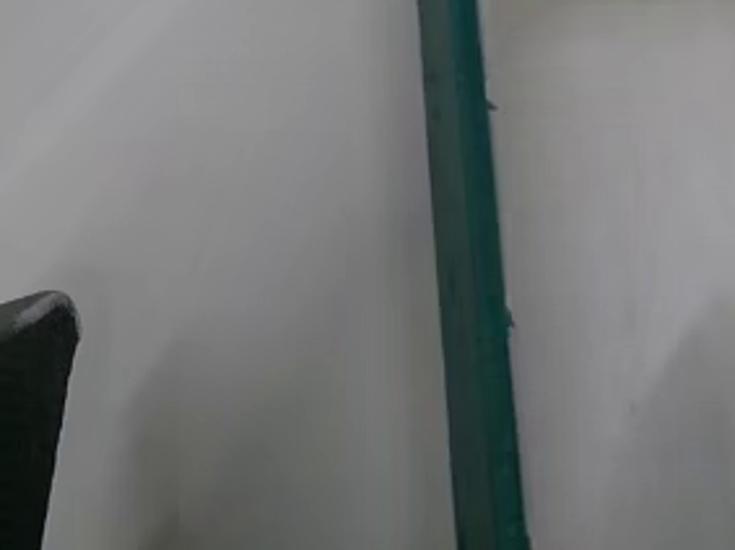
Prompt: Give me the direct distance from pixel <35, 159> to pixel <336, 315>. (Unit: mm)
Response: 46 mm

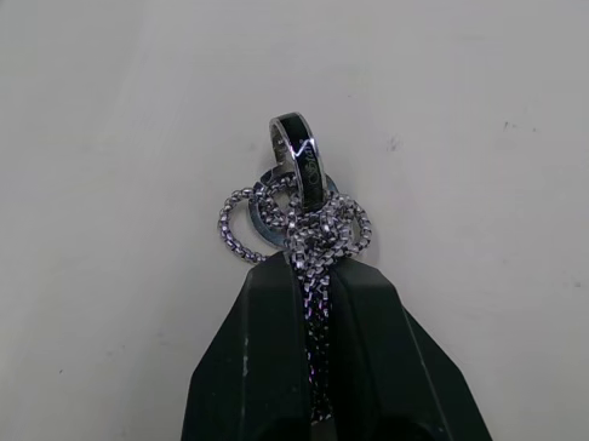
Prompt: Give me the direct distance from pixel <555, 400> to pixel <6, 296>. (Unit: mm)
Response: 114 mm

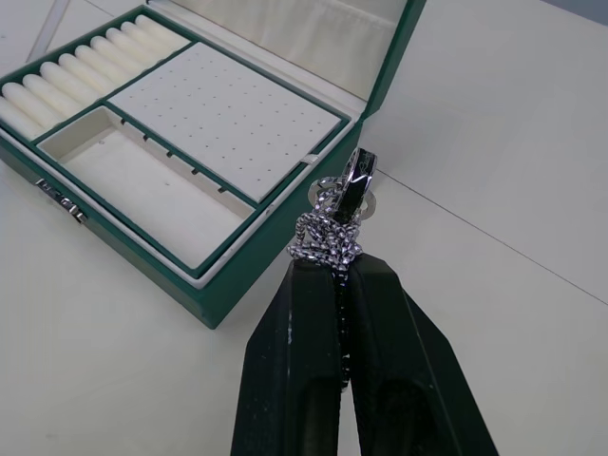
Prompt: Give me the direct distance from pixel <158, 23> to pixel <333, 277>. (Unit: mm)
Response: 321 mm

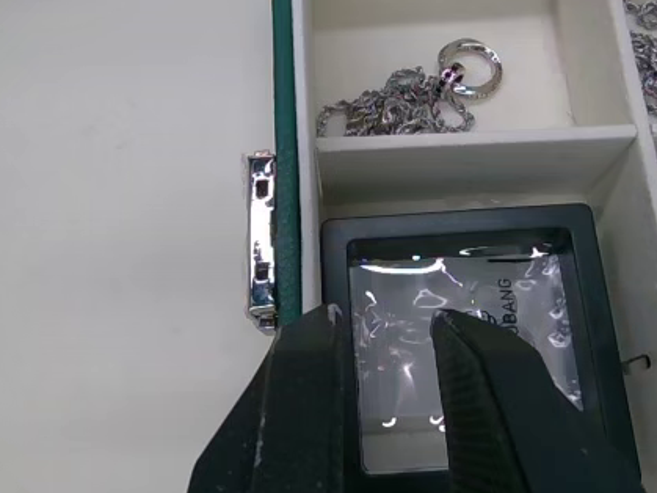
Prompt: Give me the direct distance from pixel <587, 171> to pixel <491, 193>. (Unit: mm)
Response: 24 mm

